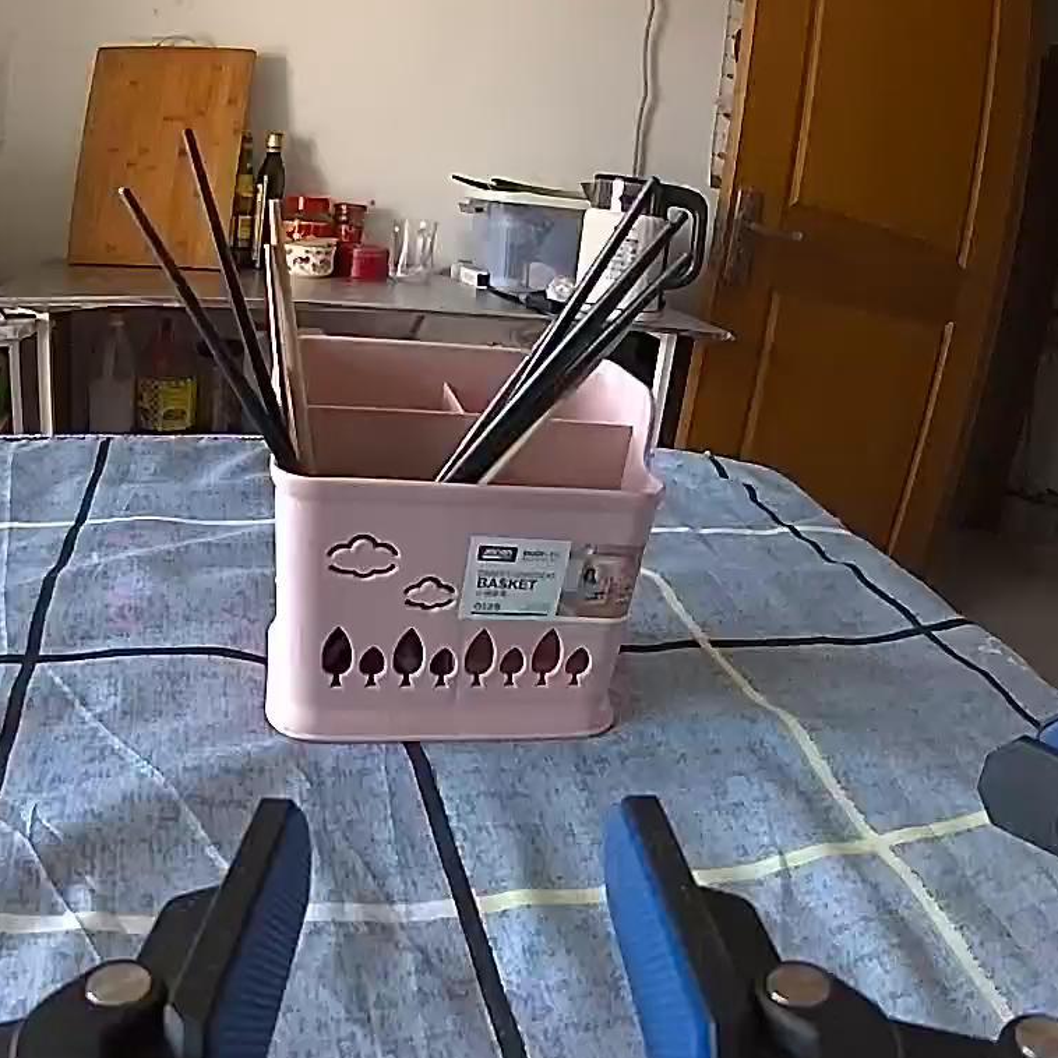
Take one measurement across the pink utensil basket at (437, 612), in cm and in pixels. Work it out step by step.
Real size ≈ 17.2 cm
Opposite edges: (457, 739), (472, 347)
Size in the image = √((472 − 457)² + (739 − 347)²) = 392 px
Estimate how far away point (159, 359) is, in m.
1.483
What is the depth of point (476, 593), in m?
0.323
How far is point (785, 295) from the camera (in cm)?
147.9
